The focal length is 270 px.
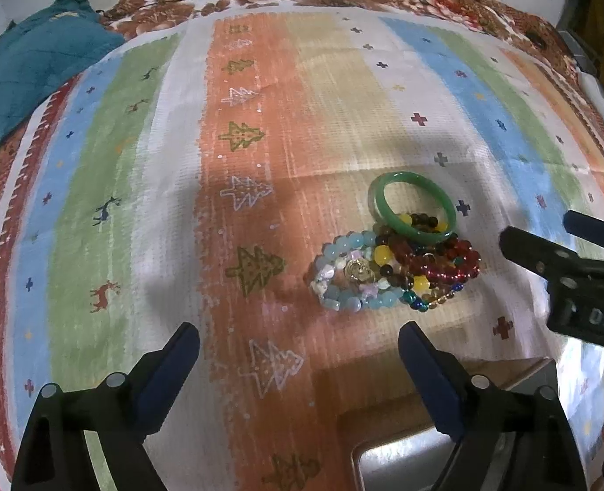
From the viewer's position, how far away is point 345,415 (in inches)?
6.02

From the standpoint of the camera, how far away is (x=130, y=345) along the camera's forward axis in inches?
6.45

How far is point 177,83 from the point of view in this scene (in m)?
0.28

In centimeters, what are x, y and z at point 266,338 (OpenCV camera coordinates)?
(-2.4, 6.1, 16.9)

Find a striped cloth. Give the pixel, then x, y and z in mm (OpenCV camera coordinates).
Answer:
(128, 192), at (-164, -52, 214)

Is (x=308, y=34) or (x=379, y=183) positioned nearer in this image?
(x=379, y=183)

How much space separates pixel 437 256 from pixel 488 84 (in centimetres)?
36.6

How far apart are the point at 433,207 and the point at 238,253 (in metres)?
0.17

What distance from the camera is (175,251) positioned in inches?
7.54

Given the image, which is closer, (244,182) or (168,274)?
(168,274)

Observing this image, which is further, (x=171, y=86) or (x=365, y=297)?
(x=171, y=86)

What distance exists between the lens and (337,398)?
157mm

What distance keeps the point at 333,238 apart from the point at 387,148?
0.366ft

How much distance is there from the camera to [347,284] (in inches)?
7.40

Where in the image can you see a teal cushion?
(36,65)

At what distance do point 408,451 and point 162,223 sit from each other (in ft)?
0.85

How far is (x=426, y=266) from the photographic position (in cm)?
16.6

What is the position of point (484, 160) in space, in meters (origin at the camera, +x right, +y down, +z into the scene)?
(0.199, -0.094, 0.236)

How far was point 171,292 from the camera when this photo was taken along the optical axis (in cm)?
18.0
